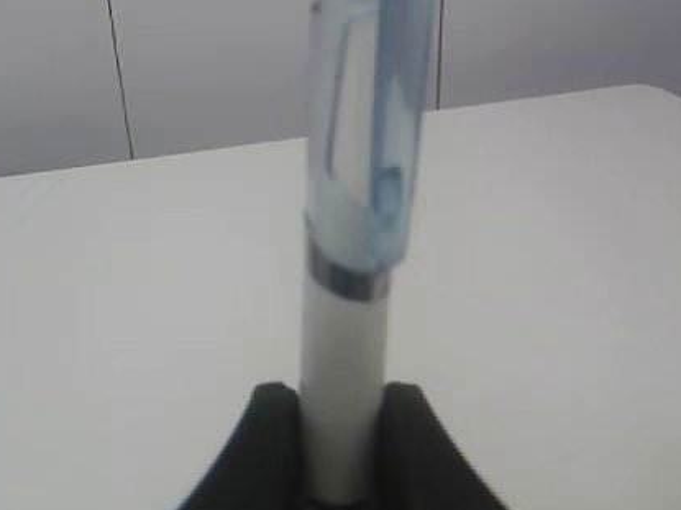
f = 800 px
**What depth would a depth sensor at the camera report for the pen at (363, 112)?
(a) 89 millimetres
(b) 59 millimetres**
(a) 89 millimetres

**how far away is pixel (110, 209) from the camera in this shot
(a) 702 millimetres
(b) 479 millimetres**
(a) 702 millimetres

**How far does pixel (335, 309) lie from the point of view of this shot?
(a) 27 millimetres
(b) 98 millimetres
(c) 52 millimetres**
(b) 98 millimetres

**Distance of pixel (181, 245) from the lens?
(a) 358 millimetres
(b) 644 millimetres
(c) 199 millimetres
(d) 1160 millimetres**
(b) 644 millimetres

**For this image, is the camera closer to pixel (325, 405) or not, when compared with pixel (473, 74)?
(a) No
(b) Yes**
(b) Yes

